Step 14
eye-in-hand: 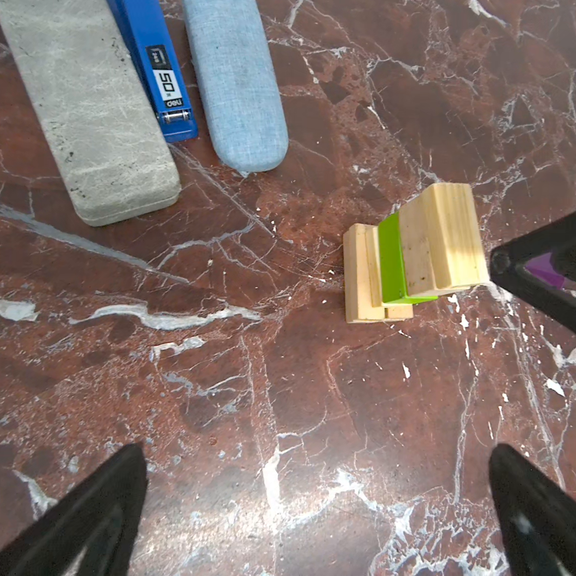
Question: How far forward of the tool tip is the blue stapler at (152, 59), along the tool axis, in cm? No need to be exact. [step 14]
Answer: approx. 21cm

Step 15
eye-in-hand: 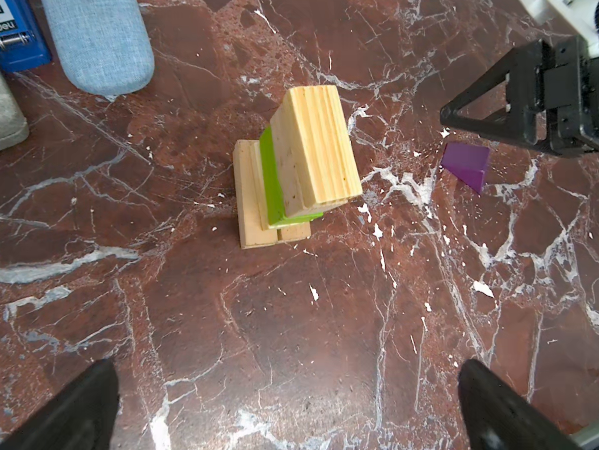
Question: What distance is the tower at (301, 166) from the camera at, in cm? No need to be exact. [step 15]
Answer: approx. 18cm

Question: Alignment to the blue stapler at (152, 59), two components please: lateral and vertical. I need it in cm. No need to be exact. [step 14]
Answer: 11cm left; 11cm up

